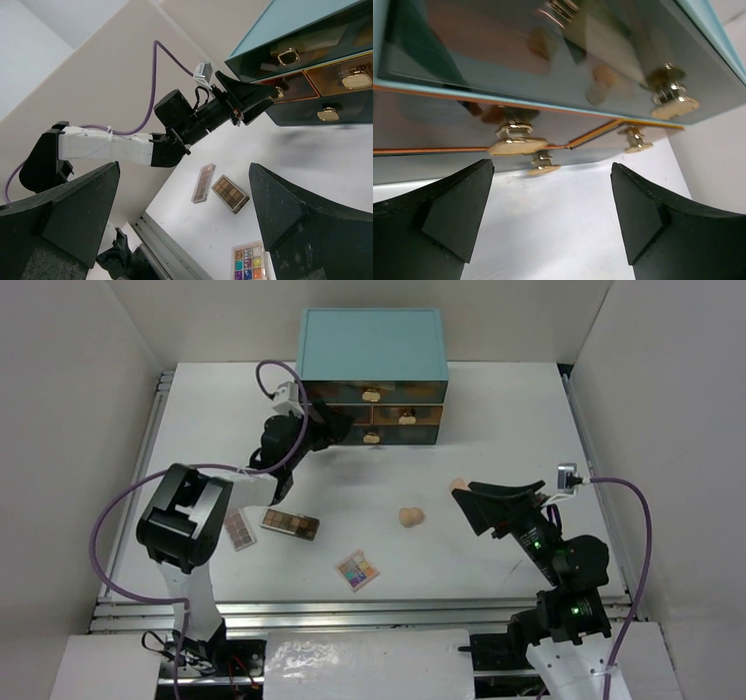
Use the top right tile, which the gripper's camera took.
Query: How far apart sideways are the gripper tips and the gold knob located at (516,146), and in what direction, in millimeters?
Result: Just about 22 mm to the left.
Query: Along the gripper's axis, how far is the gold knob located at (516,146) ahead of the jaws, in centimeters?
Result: The gold knob located at (516,146): 1.1 cm.
